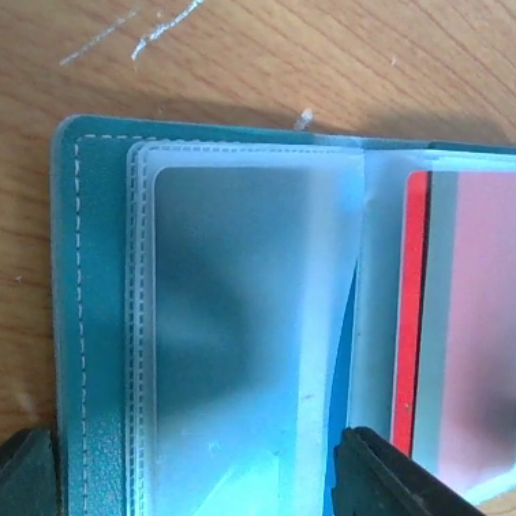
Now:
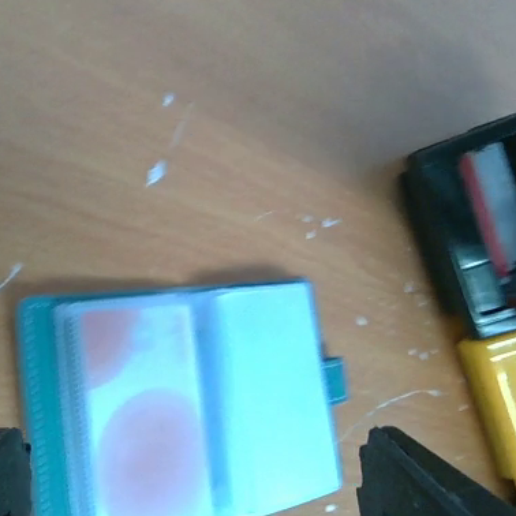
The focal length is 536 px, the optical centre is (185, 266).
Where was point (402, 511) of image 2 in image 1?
on the gripper
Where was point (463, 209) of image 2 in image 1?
out of view
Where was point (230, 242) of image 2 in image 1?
[499, 40]
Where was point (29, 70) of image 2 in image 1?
out of view
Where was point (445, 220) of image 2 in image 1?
out of view
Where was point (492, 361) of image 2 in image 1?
out of view
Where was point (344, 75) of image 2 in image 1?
out of view
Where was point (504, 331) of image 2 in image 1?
out of view
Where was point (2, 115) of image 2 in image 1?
out of view
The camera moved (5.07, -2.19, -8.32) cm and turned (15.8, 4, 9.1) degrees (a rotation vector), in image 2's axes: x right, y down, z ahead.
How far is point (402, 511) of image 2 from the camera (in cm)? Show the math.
In image 1: it moves with the camera, so can't triangulate
Depth ≈ 7.9 cm
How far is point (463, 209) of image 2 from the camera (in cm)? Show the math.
In image 1: out of view, so can't triangulate
Depth ≈ 32.2 cm
